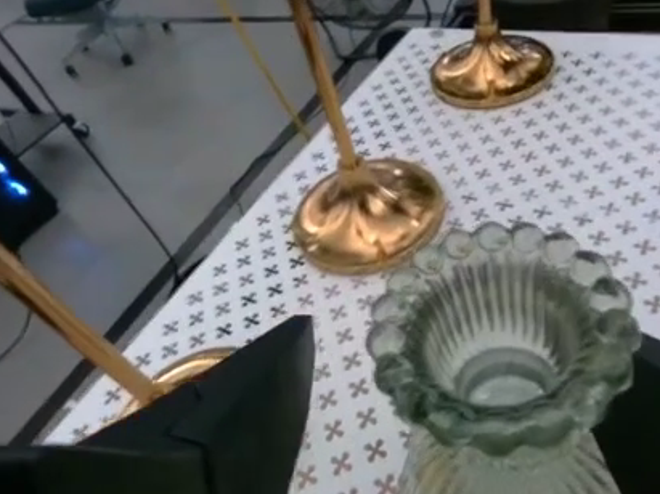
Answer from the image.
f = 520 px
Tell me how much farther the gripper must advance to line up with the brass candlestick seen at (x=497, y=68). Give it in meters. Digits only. 0.182
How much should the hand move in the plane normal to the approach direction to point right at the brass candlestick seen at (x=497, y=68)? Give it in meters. 0.045 to the right, 0.047 up
